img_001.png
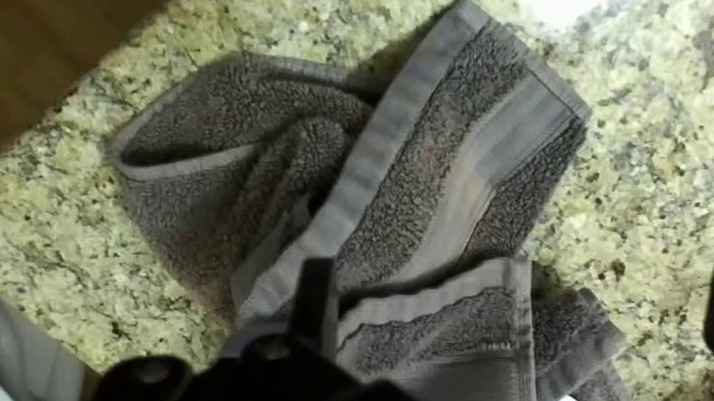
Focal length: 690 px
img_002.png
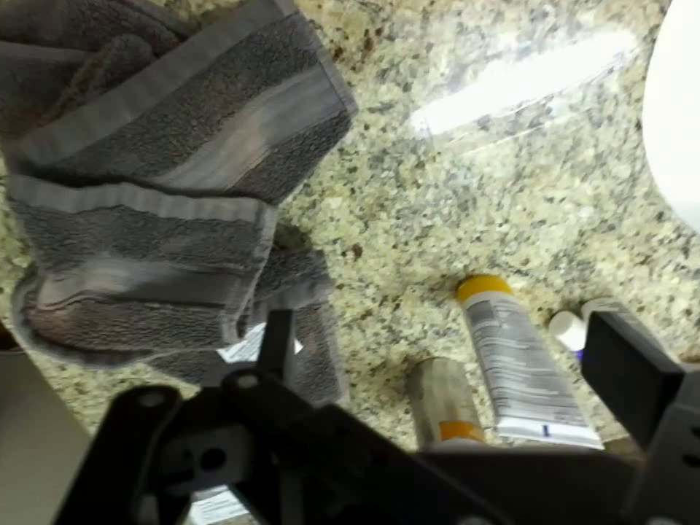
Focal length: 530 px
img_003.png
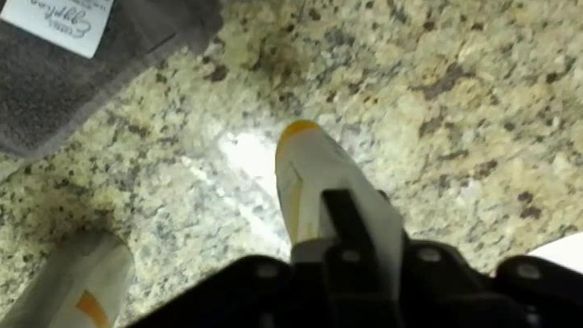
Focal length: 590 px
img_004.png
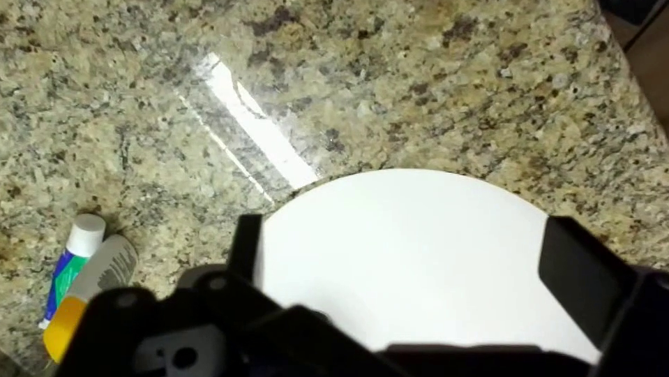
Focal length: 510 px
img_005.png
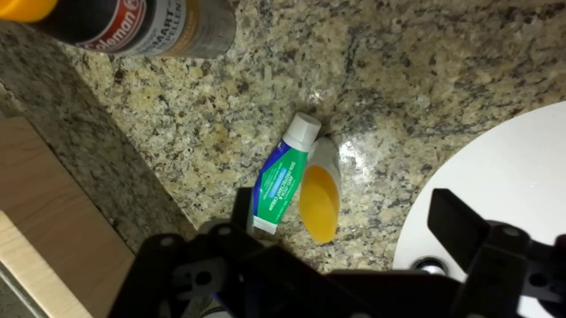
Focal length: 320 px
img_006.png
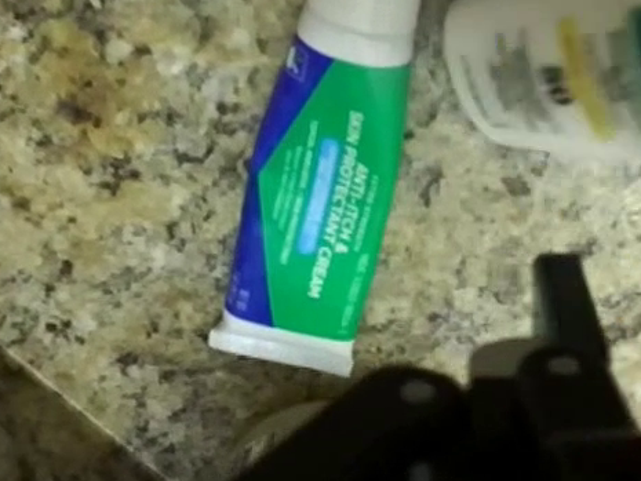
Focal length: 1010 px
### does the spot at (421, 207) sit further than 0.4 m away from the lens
No

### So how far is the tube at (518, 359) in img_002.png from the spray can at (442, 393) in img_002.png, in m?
0.097 m

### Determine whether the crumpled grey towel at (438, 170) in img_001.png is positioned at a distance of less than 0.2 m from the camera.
No

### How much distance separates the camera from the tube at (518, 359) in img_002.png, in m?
0.348 m

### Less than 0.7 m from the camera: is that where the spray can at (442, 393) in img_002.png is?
Yes

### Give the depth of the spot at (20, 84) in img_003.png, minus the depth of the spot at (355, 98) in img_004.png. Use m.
-0.088 m

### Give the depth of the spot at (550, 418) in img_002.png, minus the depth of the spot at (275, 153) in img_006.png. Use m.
0.062 m

